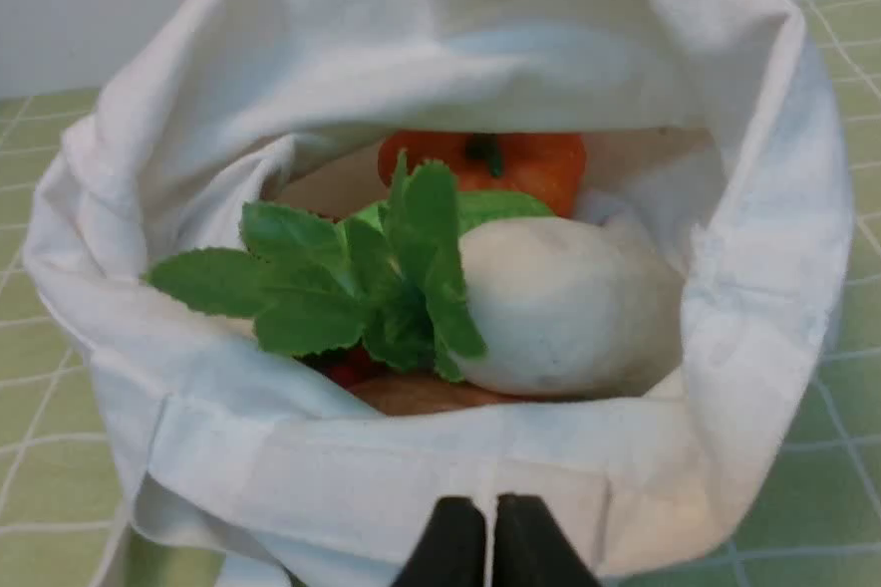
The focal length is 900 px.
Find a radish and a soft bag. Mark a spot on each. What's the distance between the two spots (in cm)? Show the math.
Radish: pixel (570, 301), depth ≈ 22.3 cm
Soft bag: pixel (445, 466), depth ≈ 19.3 cm
Gap across the image ≈ 4.8 cm
Depth gap = 22.3 − 19.3 = 3.0 cm
Distance = √(gap across the image² + depth gap²) = √(4.8² + 3.0²) = 5.7 cm
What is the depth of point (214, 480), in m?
0.22
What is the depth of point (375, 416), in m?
0.21
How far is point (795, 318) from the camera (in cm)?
17.7
